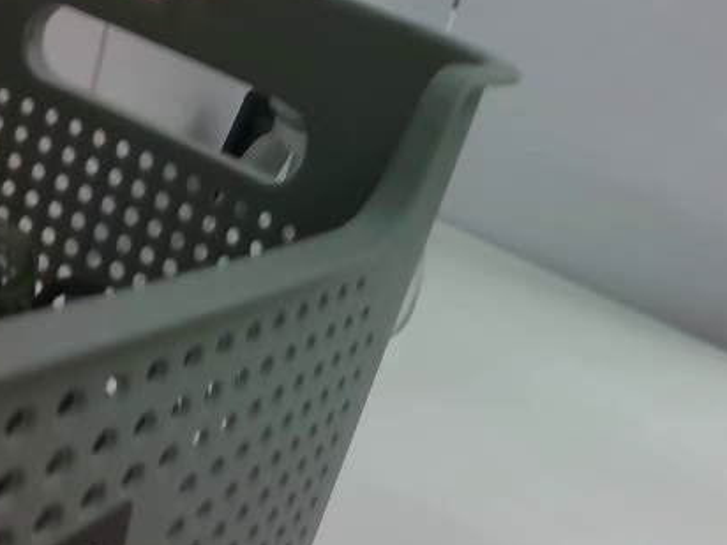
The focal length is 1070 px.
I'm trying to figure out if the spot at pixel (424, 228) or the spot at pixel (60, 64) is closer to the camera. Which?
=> Comparing the spot at pixel (424, 228) with the spot at pixel (60, 64), the nearer to the camera is the spot at pixel (424, 228).
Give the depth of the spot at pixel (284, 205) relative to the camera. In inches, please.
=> From the viewpoint of this photo, the spot at pixel (284, 205) is 13.6 in away.
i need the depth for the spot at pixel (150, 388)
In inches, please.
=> The distance from the camera to the spot at pixel (150, 388) is 7.2 in.
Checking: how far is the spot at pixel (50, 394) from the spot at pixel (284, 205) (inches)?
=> Measured point to point, the spot at pixel (50, 394) and the spot at pixel (284, 205) are 7.6 in apart.
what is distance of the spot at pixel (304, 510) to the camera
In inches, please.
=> Along the camera's viewing axis, the spot at pixel (304, 510) is 11.5 in out.
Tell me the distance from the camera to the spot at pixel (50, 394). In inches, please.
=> Relative to the camera, the spot at pixel (50, 394) sits at a depth of 6.3 in.
